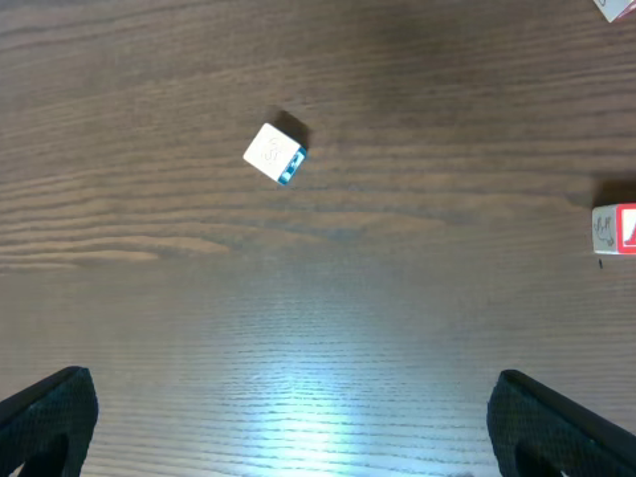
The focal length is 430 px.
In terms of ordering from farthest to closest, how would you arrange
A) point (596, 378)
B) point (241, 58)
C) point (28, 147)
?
1. point (28, 147)
2. point (241, 58)
3. point (596, 378)

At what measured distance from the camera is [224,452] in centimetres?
33.1

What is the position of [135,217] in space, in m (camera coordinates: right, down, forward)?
(-0.150, -0.017, 0.343)

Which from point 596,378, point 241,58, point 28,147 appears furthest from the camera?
point 28,147

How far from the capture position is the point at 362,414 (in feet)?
1.04

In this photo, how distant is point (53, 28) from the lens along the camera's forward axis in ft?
1.16

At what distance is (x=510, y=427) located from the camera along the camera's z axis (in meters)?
0.09

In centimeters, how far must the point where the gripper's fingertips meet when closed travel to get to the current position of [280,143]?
22.4

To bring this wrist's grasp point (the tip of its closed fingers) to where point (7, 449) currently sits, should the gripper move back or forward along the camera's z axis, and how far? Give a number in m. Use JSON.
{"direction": "back", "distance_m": 0.031}

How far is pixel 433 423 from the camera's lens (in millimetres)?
310

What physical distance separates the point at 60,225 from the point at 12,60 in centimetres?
15.6

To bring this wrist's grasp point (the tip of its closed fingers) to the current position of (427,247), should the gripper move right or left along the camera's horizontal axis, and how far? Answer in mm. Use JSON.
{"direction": "right", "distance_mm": 85}

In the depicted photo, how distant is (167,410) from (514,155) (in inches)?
12.75

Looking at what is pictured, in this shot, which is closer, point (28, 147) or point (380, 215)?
point (380, 215)

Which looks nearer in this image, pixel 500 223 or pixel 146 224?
pixel 500 223

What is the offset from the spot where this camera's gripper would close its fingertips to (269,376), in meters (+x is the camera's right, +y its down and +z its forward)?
(-0.030, 0.072, 0.232)

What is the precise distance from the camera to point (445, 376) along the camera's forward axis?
1.015 feet

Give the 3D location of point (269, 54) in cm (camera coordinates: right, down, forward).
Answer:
(-3.7, -14.1, 32.8)

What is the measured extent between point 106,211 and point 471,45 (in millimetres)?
307

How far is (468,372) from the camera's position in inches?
12.10

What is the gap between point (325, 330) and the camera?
0.32 meters

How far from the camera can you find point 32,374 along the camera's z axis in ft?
1.17

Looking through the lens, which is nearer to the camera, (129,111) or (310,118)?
(310,118)

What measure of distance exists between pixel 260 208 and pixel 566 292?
221 mm

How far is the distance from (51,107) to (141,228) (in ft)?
0.45

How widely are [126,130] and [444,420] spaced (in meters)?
0.33

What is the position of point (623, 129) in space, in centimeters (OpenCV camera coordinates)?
(20.0, -7.2, 29.5)
